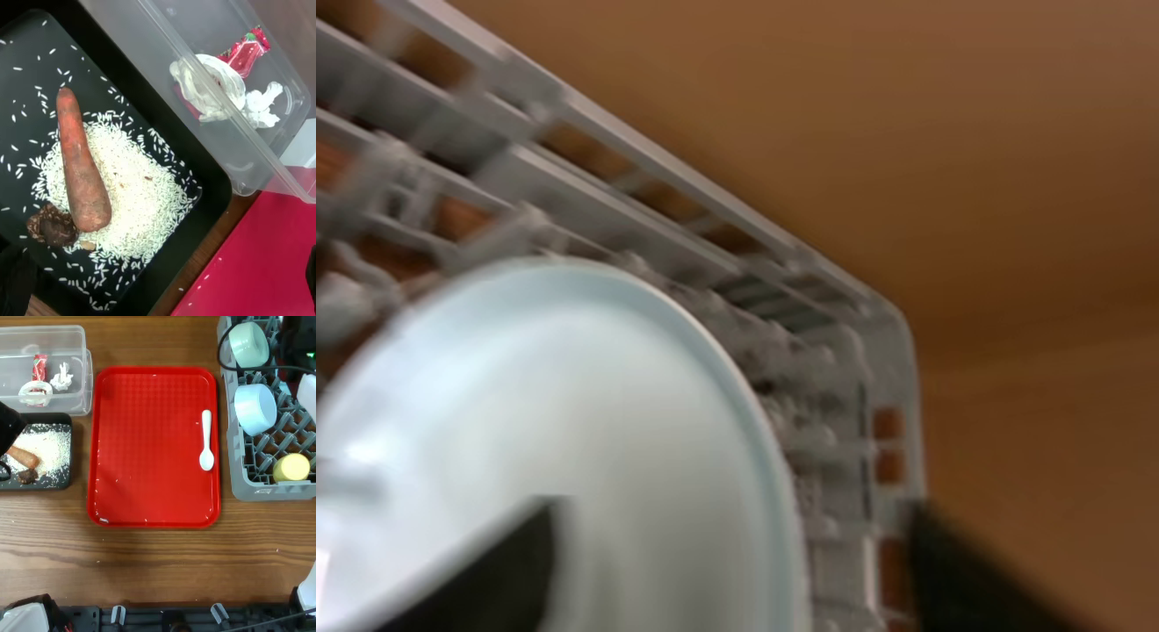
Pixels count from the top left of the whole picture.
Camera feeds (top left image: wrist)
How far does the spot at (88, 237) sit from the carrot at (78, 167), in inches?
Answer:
around 2.8 in
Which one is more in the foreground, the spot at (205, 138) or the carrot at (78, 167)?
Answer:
the carrot at (78, 167)
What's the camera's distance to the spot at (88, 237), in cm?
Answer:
around 26.3 cm
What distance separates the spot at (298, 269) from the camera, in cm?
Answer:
around 36.4 cm
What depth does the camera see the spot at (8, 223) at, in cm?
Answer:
around 24.0 cm
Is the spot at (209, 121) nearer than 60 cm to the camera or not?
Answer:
yes
